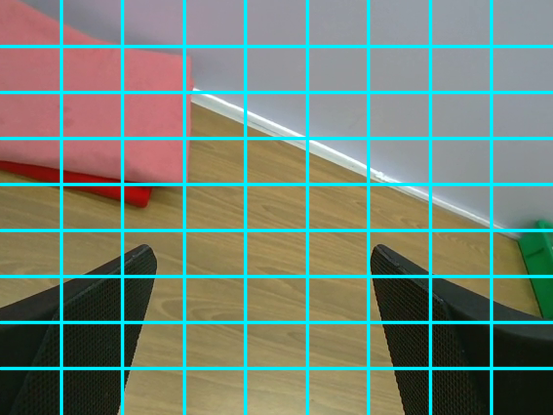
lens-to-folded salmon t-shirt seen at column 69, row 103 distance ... 42.2 centimeters
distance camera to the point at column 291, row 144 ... 62.9 centimeters
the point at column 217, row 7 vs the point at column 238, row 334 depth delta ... 6.6 centimeters
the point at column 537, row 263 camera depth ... 72.3 centimeters
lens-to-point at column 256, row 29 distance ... 51.3 centimeters
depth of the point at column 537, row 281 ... 71.4 centimeters
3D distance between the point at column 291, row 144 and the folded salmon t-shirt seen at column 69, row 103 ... 32.8 centimeters
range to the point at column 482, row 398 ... 7.0 centimeters
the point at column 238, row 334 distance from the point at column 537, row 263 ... 61.8 centimeters
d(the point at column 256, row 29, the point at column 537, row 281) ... 67.6 centimeters
